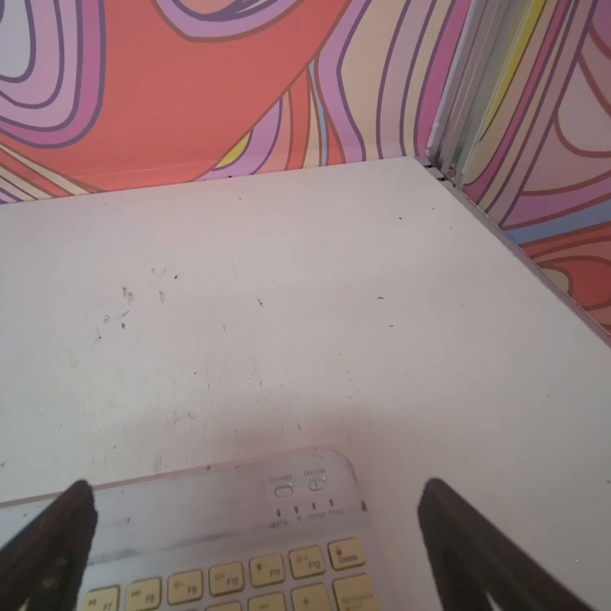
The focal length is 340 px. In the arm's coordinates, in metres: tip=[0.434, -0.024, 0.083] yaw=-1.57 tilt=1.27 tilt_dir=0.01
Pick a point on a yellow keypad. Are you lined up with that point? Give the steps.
Yellow keypad: pixel (267, 567)
Going straight down, the gripper lands at: (261, 563)
Offset right in the image ≈ 0.003 m
Offset up in the image ≈ -0.001 m
Image right, in the arm's axes = (cos(yaw), sin(yaw)) = (cos(-1.57), sin(-1.57)) = (0.001, -1.000)
Image up, in the arm's axes = (-sin(yaw), cos(yaw)) = (1.000, 0.001)
Move = offset right · image right + offset up · image up = 0.003 · (0.001, -1.000) + (-0.001) · (1.000, 0.001) = (-0.001, -0.003) m
Target = tip + move = (0.434, -0.024) + (-0.001, -0.003) = (0.433, -0.027) m
Distance to move = √((-0.001)² + (-0.003)²) = 0.003 m
Lined up (within 0.02 m)? 0.003 < 0.02, so yes
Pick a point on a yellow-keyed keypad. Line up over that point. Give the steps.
Yellow-keyed keypad: pixel (185, 584)
Going straight down, the gripper lands at: (261, 563)
Offset right in the image ≈ -0.030 m
Offset up in the image ≈ -0.007 m
Image right, in the arm's axes = (cos(yaw), sin(yaw)) = (cos(-1.57), sin(-1.57)) = (0.001, -1.000)
Image up, in the arm's axes = (-sin(yaw), cos(yaw)) = (1.000, 0.001)
Move = offset right · image right + offset up · image up = -0.030 · (0.001, -1.000) + (-0.007) · (1.000, 0.001) = (-0.007, 0.030) m
Target = tip + move = (0.434, -0.024) + (-0.007, 0.030) = (0.427, 0.006) m
Distance to move = √((-0.007)² + 0.030²) = 0.031 m
Lined up before moving (within 0.02 m)? 0.031 ≥ 0.02, so no
